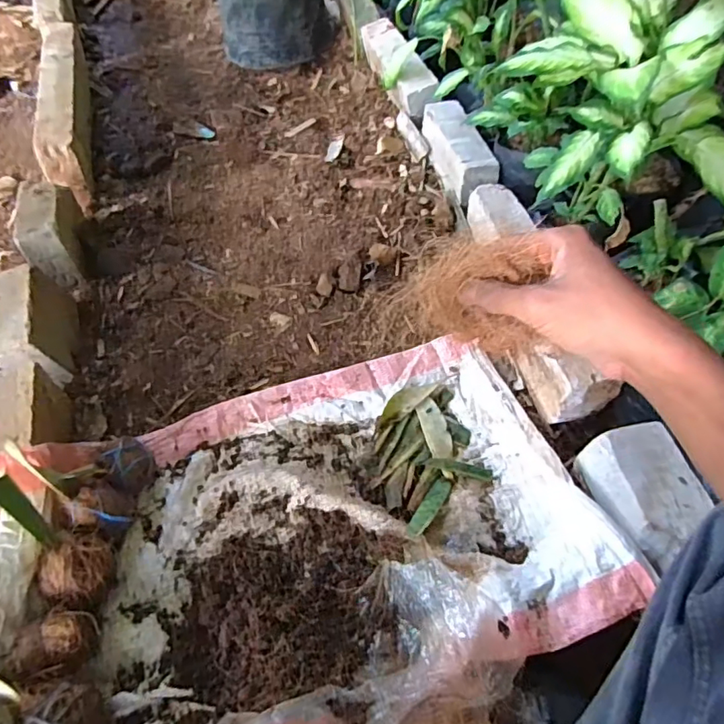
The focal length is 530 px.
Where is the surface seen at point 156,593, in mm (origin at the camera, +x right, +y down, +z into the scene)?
(-276, 310, 717)

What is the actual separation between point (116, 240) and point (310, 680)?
93.0cm

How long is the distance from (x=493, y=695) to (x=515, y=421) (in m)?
0.385

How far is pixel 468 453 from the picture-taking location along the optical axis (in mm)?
846

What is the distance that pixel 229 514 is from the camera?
2.563ft

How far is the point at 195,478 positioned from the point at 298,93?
1.167 metres

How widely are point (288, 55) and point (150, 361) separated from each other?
1.009 meters

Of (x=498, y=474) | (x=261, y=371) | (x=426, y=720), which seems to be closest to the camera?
(x=426, y=720)

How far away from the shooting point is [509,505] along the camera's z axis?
78.2cm

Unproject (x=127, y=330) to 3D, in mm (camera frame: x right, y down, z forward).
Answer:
(-440, -60, 998)

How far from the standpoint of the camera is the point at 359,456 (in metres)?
0.846

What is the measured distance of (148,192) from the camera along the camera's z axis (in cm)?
124.0

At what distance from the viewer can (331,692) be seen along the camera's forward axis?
0.604 meters

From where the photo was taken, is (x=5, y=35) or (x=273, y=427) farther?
(x=5, y=35)

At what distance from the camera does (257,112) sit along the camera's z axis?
56.92 inches

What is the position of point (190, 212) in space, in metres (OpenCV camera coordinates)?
(-0.390, -0.341, 1.204)

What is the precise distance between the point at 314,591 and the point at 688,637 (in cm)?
47.7

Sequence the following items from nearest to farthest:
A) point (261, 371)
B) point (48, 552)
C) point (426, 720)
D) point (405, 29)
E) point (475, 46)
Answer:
point (426, 720), point (48, 552), point (261, 371), point (475, 46), point (405, 29)

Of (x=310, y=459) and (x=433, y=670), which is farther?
(x=310, y=459)

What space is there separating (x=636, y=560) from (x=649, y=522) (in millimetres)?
49

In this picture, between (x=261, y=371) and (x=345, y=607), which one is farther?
(x=261, y=371)

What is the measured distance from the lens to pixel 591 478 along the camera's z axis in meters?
0.766

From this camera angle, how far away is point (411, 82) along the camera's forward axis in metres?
1.206
